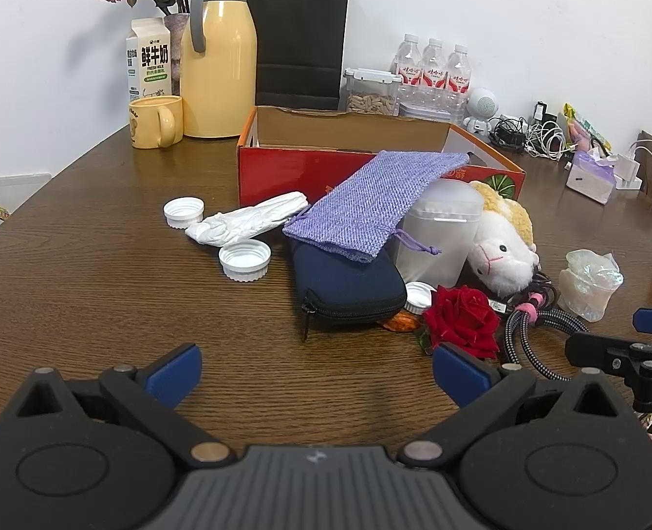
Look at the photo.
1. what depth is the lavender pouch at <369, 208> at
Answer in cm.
Approx. 25.4cm.
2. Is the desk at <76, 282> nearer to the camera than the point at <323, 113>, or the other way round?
The desk at <76, 282>.
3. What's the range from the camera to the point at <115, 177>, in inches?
Approx. 17.0in.
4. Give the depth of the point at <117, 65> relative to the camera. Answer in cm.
Approx. 68.6cm.
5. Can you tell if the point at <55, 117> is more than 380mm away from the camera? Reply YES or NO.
YES.
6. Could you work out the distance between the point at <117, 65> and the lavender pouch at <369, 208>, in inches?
Approx. 32.5in.
